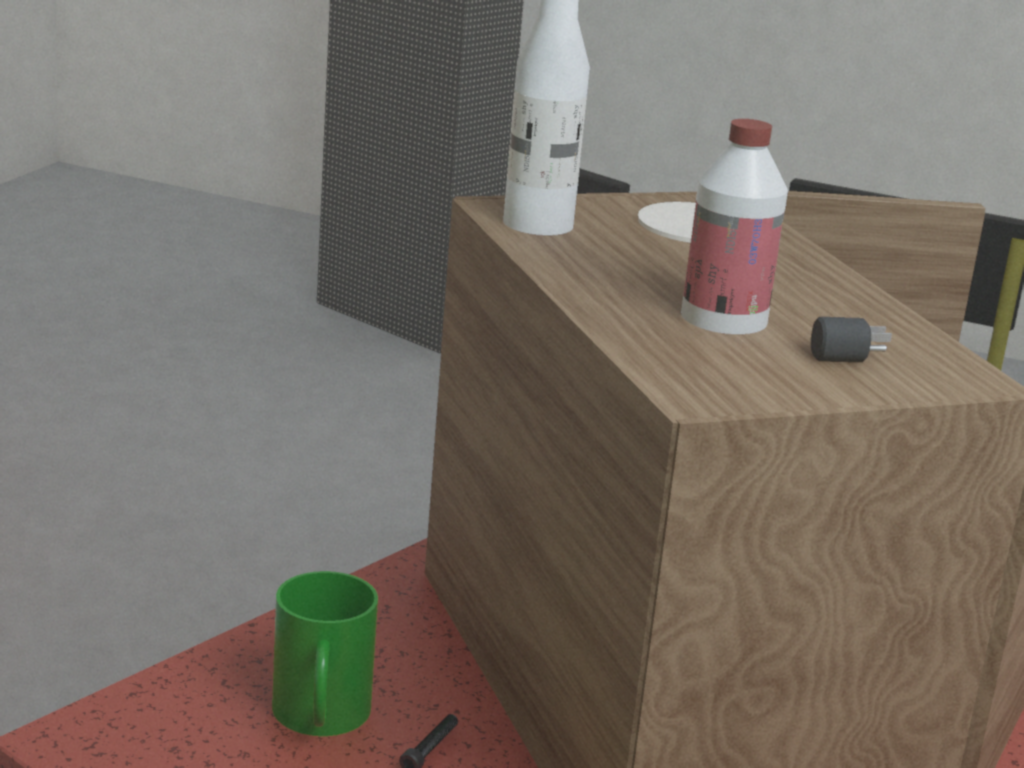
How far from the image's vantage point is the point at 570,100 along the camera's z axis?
1425 millimetres

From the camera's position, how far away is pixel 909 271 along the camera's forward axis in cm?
167.7

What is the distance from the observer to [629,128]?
489.4 centimetres

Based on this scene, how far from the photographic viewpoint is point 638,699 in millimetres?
1215

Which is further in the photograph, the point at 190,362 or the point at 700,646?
the point at 190,362

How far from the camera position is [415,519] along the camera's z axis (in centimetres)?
357.8

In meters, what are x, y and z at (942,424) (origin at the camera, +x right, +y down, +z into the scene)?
(0.297, 0.028, 1.202)

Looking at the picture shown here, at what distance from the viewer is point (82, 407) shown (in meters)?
3.936

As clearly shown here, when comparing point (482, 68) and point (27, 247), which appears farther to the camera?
point (27, 247)

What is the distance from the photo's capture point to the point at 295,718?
4.672 feet

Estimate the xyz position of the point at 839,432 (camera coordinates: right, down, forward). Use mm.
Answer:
(221, 33, 1175)

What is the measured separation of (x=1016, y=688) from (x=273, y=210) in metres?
4.148

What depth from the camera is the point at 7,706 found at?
9.373 feet

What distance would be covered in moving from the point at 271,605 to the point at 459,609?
169.1 centimetres

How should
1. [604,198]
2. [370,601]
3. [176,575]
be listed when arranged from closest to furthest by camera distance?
[370,601] → [604,198] → [176,575]

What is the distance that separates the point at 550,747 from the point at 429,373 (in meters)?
2.931

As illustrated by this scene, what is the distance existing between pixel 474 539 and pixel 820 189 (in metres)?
1.665
